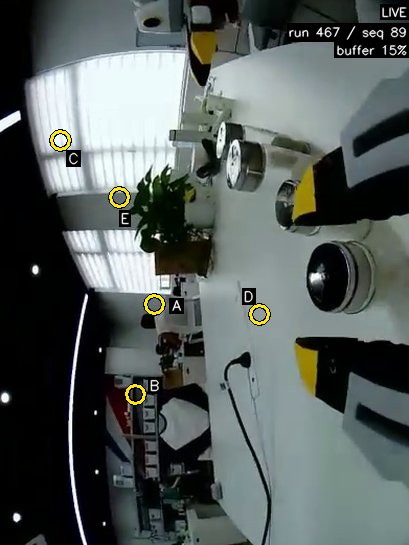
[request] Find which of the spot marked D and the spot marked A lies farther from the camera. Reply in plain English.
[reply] The spot marked A is the more distant one.
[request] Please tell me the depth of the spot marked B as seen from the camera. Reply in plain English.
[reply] 13.7 ft from the camera.
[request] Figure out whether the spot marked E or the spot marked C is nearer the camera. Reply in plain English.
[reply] the spot marked C
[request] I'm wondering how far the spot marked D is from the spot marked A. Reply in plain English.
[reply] They're about 14.6 ft apart.
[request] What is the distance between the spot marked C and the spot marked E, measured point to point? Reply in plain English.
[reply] I'd say 3.6 ft.
